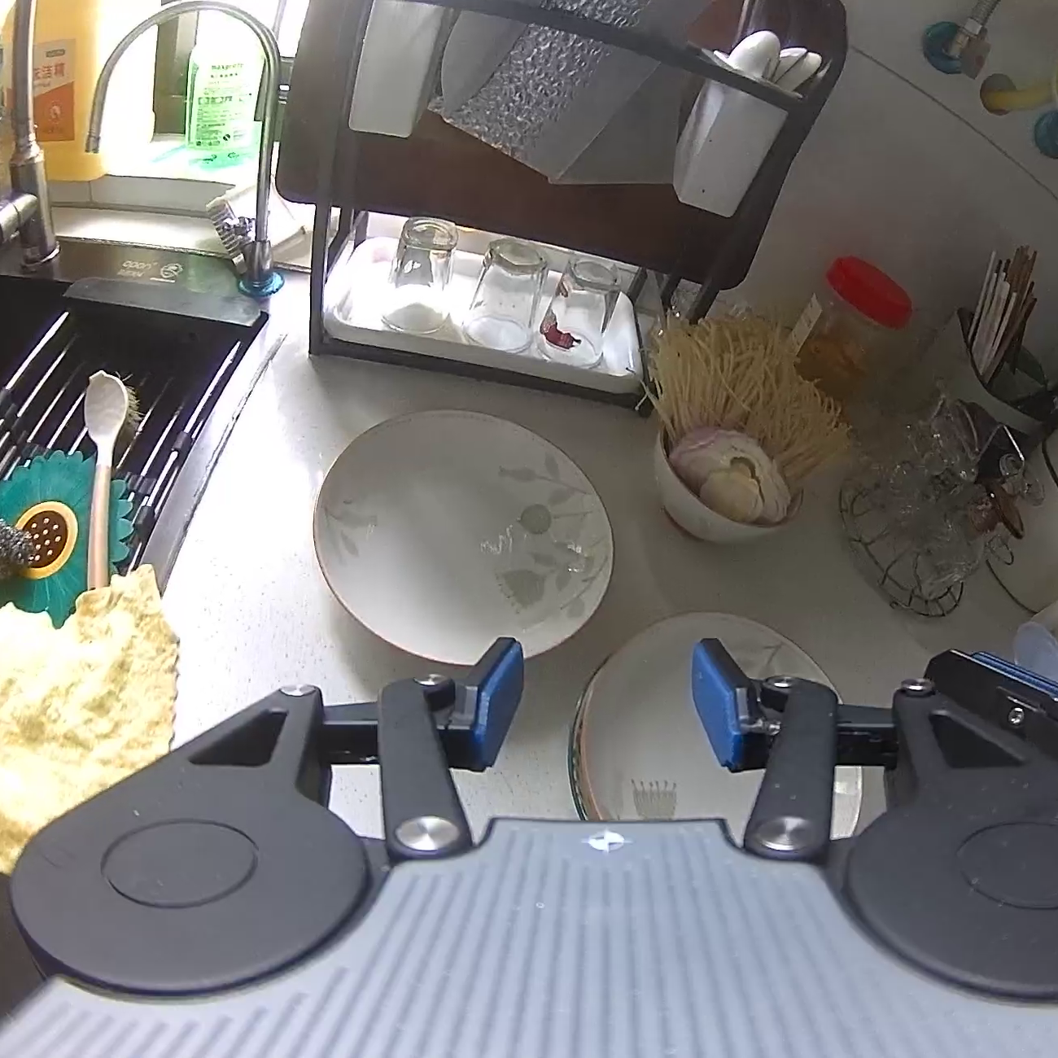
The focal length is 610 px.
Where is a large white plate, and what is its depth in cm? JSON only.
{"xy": [458, 531], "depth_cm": 39.1}
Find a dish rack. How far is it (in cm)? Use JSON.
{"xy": [178, 361], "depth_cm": 43.6}
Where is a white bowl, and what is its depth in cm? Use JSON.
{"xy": [684, 509], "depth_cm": 41.4}
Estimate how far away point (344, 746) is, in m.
0.091
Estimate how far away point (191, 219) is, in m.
0.482
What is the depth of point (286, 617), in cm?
31.8
